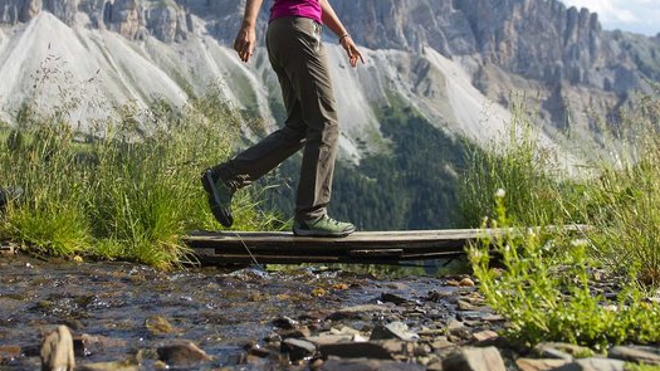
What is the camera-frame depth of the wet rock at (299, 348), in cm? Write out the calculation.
Edges: (280, 348), (316, 348)
Actual span across the view ~ 18.4 cm
Apparent span = 316 - 280 = 36 px
Focal length ~ 790 px
Depth = focal length * actual span / apparent span = 790 * 18.4 / 36 = 403.8 cm
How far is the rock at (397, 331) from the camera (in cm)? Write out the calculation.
Edges: (371, 331), (418, 335)
Actual span across the view ~ 26.1 cm
Apparent span = sqrt((418 - 371)**2 + (335 - 331)**2) = 47 px
Depth = focal length * actual span / apparent span = 790 * 26.1 / 47 = 438.7 cm
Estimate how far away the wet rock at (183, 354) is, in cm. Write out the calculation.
Edges: (157, 358), (208, 356)
Actual span across the view ~ 25.4 cm
Apparent span = sqrt((208 - 157)**2 + (358 - 356)**2) = 51 px
Depth = focal length * actual span / apparent span = 790 * 25.4 / 51 = 393.5 cm
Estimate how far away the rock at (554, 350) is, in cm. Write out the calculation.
Edges: (533, 346), (578, 354)
Actual span across the view ~ 21.8 cm
Apparent span = sqrt((578 - 533)**2 + (354 - 346)**2) = 46 px
Depth = focal length * actual span / apparent span = 790 * 21.8 / 46 = 374.4 cm
